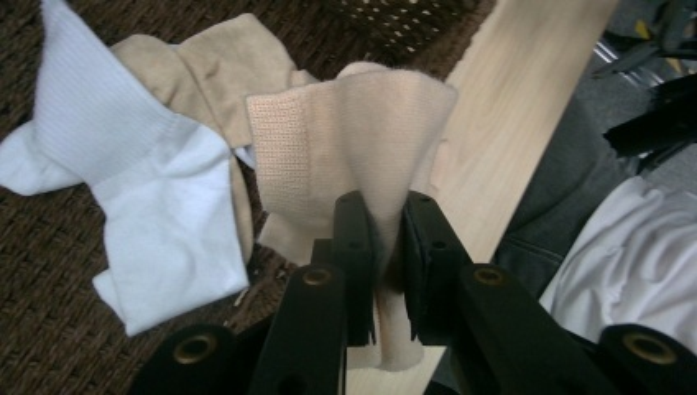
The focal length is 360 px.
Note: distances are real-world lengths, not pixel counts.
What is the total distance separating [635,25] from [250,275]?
57.58 inches

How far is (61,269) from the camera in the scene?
0.23 metres

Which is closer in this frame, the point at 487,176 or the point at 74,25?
the point at 74,25

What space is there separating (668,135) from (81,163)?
0.64 m

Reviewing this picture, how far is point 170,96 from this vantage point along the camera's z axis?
0.22 meters

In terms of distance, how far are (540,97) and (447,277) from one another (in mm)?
332

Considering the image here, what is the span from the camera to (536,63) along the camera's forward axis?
0.34 metres

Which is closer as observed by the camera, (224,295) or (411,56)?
(224,295)

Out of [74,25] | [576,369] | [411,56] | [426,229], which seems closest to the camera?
[576,369]

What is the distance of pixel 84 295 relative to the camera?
0.23m

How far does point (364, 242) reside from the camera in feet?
0.27

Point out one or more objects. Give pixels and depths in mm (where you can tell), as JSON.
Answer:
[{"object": "white sock", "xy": [140, 188], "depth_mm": 227}, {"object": "beige sock", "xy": [354, 139]}]

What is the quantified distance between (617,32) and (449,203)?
129.1 centimetres

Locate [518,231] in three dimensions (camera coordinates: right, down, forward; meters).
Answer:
(0.208, 0.041, 0.436)

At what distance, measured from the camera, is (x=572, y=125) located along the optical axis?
1.357 ft

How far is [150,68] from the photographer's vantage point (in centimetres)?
21.6

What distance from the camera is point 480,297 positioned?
0.07 meters

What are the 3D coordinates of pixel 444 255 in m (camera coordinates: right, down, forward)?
(0.021, 0.012, 0.076)
